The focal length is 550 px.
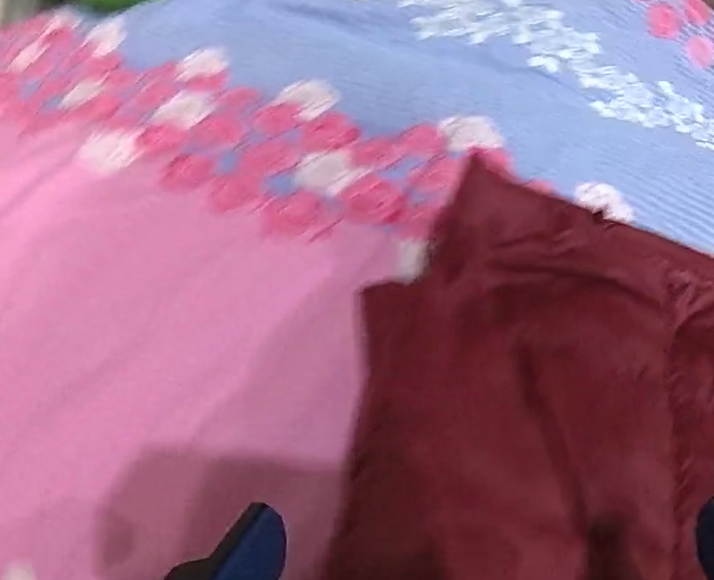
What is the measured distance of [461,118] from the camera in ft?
1.090

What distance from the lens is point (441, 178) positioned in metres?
0.292

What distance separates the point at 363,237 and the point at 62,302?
0.461ft

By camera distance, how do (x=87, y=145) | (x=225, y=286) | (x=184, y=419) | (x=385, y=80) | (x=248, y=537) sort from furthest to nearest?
(x=385, y=80), (x=87, y=145), (x=225, y=286), (x=184, y=419), (x=248, y=537)

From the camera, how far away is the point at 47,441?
169mm

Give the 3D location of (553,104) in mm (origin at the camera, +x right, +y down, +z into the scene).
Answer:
(136, -138, 364)

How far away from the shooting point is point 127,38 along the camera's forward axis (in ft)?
1.209

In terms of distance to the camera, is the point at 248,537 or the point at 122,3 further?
the point at 122,3

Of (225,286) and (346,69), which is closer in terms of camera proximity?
(225,286)

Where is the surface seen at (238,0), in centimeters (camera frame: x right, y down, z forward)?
(-10.8, -23.5, 39.7)

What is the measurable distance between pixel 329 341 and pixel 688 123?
0.360 metres

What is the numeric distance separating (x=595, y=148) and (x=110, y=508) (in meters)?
0.350

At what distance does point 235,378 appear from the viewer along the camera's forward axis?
0.200 m

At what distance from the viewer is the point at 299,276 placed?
0.781ft

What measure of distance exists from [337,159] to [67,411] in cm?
19.0

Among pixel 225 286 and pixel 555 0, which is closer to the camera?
pixel 225 286

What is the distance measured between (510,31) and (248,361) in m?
0.325

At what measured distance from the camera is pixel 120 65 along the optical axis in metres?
0.343

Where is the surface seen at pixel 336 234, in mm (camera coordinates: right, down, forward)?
(-10, -26, 258)

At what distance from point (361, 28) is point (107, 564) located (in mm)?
375

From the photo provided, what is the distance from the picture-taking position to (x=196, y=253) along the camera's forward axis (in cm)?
23.8

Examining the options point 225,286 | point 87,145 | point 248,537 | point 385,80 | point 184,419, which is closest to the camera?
point 248,537

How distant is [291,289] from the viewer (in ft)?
0.762
